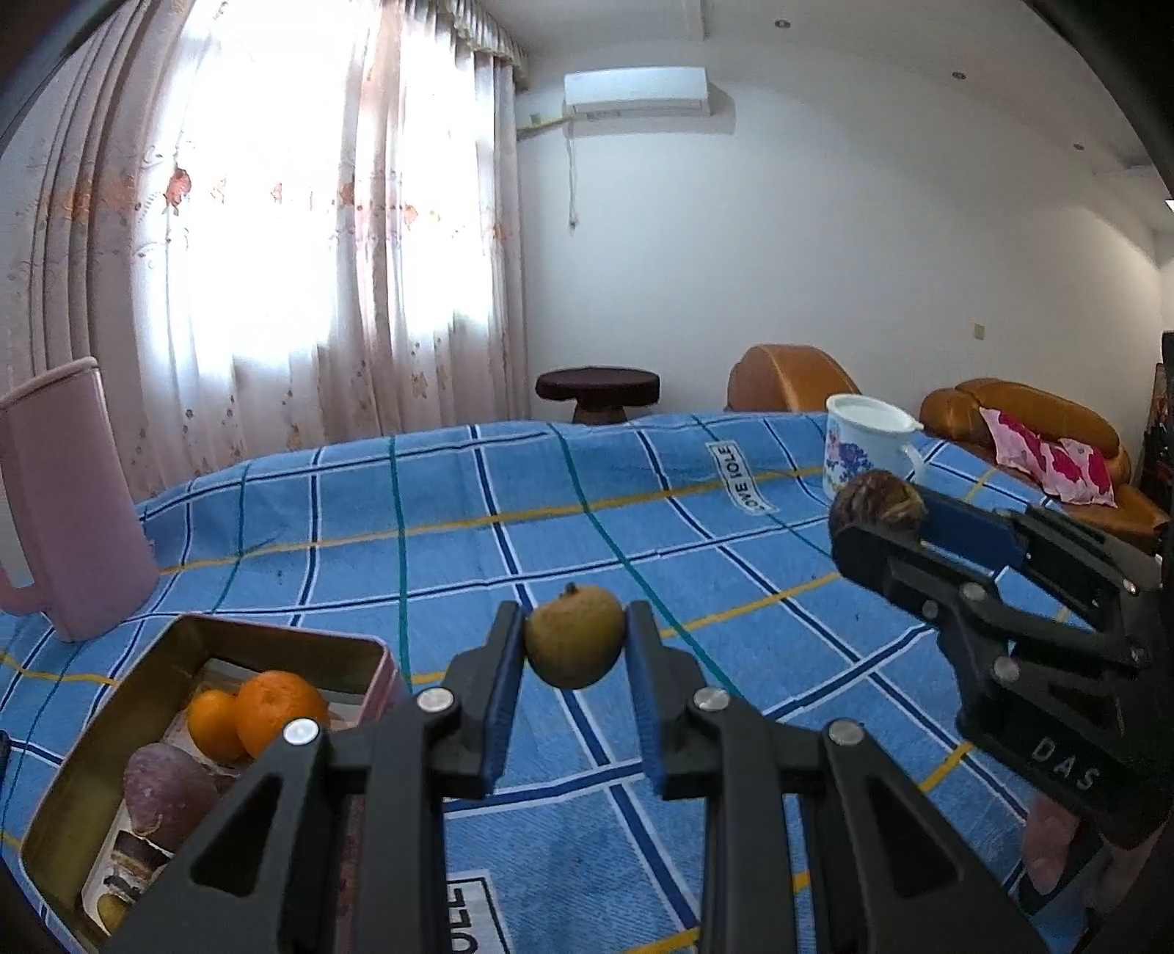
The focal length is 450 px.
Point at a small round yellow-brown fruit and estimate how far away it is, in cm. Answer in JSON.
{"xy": [577, 635], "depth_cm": 10.7}
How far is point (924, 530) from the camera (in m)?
0.124
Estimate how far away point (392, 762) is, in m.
0.060
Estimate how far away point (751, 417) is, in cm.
46.4
